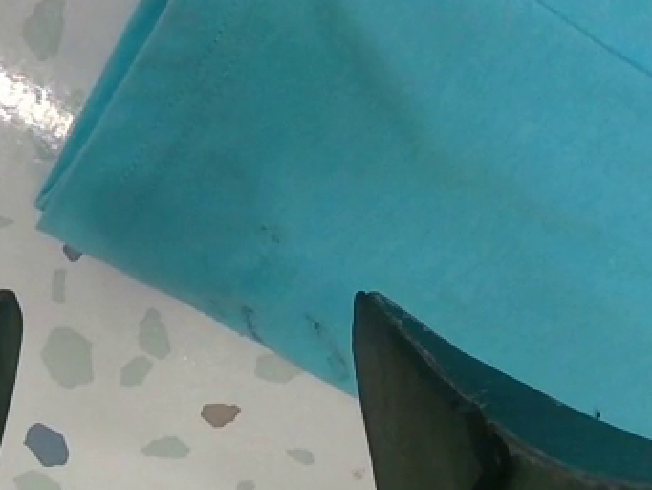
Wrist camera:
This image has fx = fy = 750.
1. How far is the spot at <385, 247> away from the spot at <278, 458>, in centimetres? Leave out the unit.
7.5
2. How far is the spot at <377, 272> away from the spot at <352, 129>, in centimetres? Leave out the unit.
4.1
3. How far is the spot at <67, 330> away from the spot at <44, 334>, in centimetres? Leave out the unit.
0.7
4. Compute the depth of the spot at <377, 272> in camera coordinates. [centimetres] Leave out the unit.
20.7
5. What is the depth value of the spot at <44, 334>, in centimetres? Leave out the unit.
20.5
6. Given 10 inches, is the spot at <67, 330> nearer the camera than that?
Yes.
